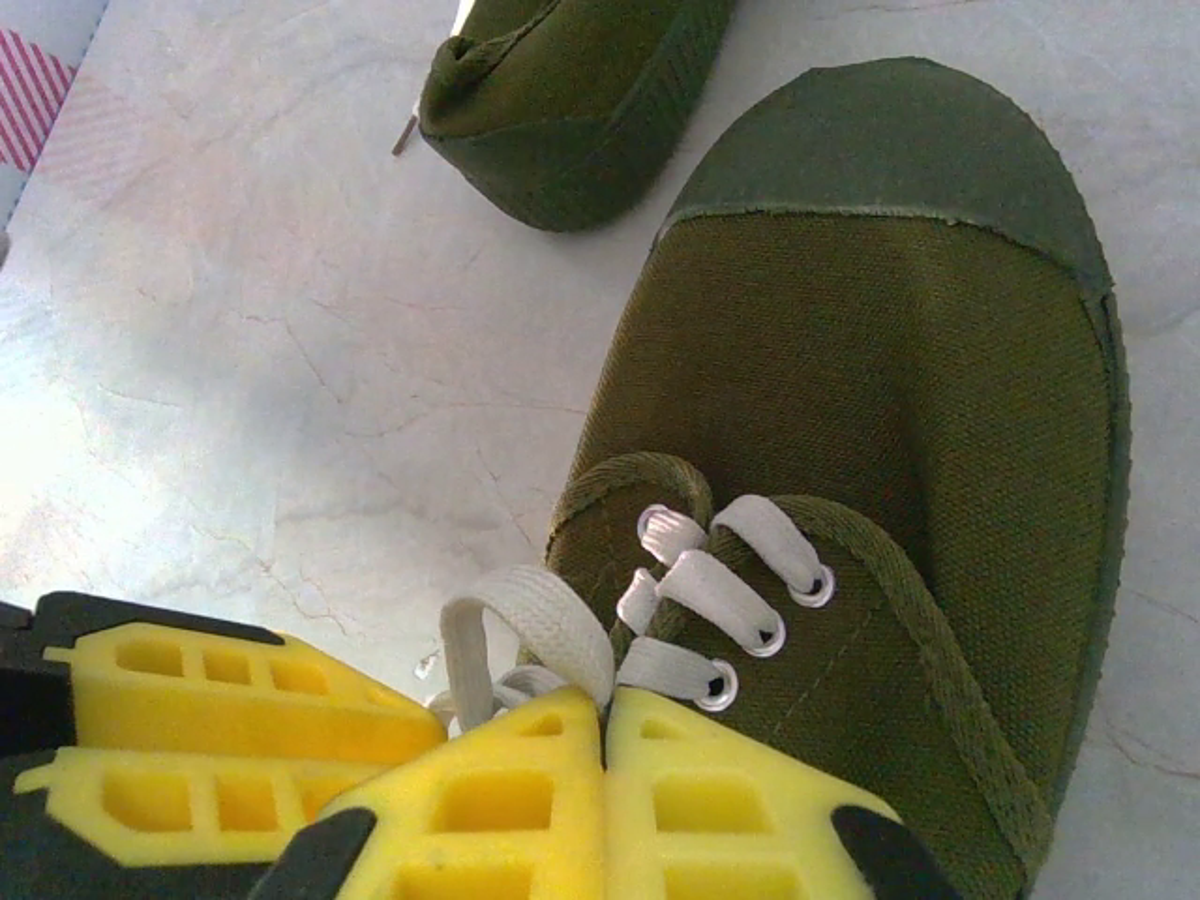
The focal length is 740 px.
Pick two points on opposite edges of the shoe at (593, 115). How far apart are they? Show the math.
Actual size ≈ 7.4 cm
Opposite edges: (419, 115), (689, 115)
Size in the image = 689 - 419 = 270 px
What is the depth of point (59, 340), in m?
0.422
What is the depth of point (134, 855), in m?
0.079
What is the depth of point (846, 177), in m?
0.142
